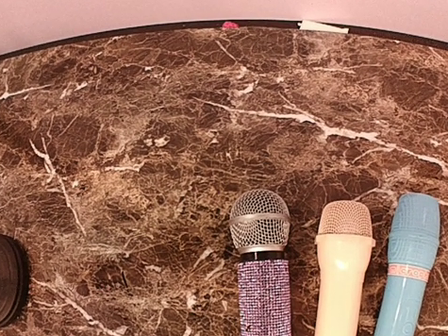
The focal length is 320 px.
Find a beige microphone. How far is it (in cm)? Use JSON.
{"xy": [343, 240], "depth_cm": 22.6}
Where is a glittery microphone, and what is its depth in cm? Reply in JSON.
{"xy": [259, 219], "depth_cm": 24.0}
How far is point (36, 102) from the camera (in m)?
0.39
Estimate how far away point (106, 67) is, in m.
0.38
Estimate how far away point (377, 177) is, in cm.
28.0
